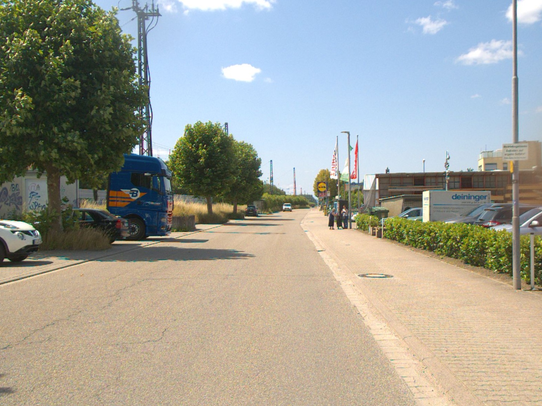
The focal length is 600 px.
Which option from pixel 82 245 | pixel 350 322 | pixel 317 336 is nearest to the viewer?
pixel 317 336

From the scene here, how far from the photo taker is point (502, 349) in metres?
6.33

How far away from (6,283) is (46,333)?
5.31m

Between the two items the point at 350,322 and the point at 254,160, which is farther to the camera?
the point at 254,160

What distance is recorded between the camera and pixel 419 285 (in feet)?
37.1

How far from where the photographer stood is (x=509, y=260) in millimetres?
12286

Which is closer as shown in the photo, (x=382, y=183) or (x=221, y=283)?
(x=221, y=283)

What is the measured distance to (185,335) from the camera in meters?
7.14

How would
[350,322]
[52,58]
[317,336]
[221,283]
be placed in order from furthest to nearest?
[52,58] > [221,283] > [350,322] > [317,336]

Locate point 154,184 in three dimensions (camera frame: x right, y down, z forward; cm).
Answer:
(-523, -80, 2717)

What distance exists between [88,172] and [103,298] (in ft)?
44.4

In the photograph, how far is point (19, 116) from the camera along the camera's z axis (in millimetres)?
18341

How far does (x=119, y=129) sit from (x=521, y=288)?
15.5 meters

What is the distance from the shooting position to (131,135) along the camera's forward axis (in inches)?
851

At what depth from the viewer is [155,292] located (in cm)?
1083

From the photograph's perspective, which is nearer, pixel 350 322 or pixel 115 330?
pixel 115 330

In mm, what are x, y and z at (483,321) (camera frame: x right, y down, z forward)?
(2881, 1529, 7973)

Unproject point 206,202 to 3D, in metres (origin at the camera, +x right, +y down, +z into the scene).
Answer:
(-6.03, -0.06, 56.70)

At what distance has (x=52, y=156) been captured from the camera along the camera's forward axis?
19.2m

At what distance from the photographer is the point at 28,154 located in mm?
19295

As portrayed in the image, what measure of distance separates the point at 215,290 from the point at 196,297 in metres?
0.97

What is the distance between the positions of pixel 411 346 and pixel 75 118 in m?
16.4

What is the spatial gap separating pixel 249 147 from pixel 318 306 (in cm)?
6533
